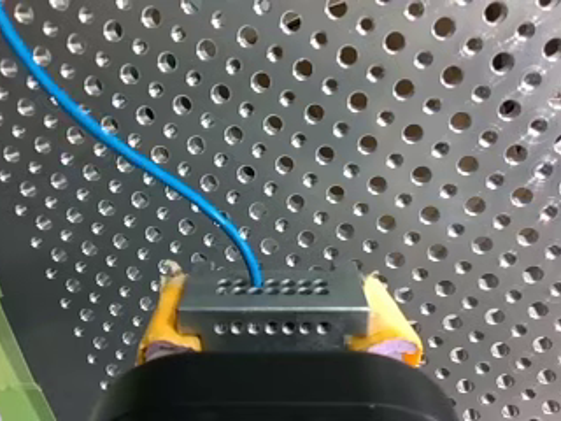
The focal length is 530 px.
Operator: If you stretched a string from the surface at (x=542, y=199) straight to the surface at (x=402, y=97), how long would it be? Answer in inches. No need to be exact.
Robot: It comes to 3 inches.
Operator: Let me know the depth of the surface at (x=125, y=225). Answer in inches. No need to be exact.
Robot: Looks like 11 inches.
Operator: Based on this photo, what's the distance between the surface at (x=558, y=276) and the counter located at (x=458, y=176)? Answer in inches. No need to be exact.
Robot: approx 3 inches
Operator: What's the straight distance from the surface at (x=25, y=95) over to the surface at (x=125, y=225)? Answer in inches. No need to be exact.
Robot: My estimate is 3 inches.
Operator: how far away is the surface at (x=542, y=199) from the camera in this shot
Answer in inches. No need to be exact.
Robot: The depth is 10 inches.
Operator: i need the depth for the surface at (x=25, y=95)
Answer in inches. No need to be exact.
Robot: 10 inches from the camera.
